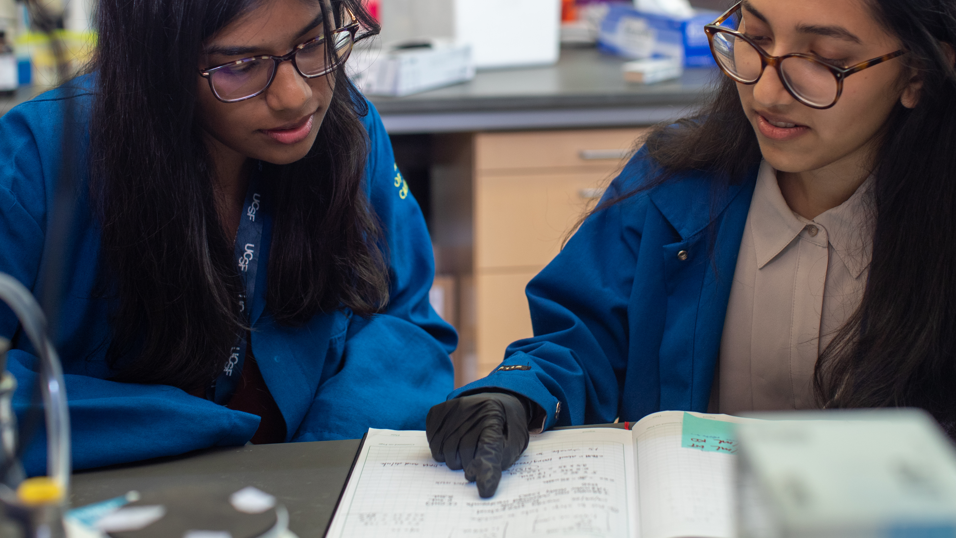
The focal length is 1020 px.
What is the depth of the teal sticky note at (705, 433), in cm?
87.8
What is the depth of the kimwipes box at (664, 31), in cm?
229.5
